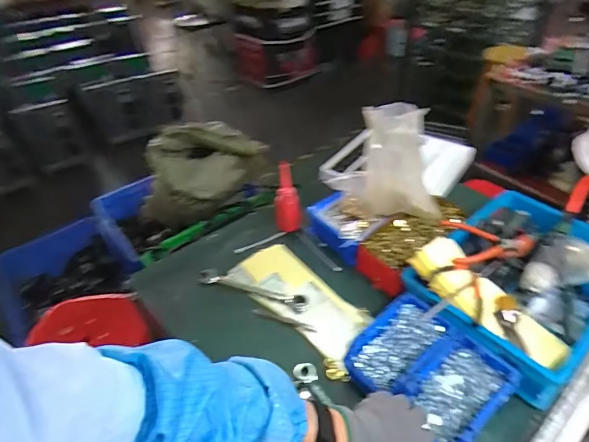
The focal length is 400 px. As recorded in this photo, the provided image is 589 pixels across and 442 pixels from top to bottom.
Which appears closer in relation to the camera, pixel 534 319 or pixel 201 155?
pixel 534 319

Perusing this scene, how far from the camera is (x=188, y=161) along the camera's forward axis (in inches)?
59.36

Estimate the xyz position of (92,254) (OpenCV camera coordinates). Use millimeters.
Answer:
(-854, 142, 1784)

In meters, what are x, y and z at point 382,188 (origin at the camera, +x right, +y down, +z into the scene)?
(0.187, -0.068, 0.831)

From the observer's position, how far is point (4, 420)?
219 mm

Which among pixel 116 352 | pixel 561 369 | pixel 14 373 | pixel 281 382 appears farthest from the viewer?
pixel 561 369

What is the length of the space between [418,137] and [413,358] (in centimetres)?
66.1

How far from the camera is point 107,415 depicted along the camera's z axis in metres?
0.275

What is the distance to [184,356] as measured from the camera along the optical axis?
1.113 feet

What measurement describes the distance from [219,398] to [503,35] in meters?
2.582

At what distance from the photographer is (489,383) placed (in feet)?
1.822

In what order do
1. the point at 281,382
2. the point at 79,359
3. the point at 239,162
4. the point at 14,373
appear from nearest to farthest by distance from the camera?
1. the point at 14,373
2. the point at 79,359
3. the point at 281,382
4. the point at 239,162

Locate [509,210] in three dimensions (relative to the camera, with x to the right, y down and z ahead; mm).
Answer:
(457, -23, 811)

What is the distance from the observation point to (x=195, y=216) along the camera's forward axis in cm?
159.4

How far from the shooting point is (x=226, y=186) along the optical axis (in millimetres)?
1541

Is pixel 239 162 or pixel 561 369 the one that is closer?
pixel 561 369

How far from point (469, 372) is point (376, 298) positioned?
22.1cm

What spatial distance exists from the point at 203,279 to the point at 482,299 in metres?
0.510

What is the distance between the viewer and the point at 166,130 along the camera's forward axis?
61.99 inches

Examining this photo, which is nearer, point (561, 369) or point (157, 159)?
point (561, 369)

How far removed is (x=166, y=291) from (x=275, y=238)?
0.238 meters

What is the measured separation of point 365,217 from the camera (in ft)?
2.709

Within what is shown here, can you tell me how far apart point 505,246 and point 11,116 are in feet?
8.015
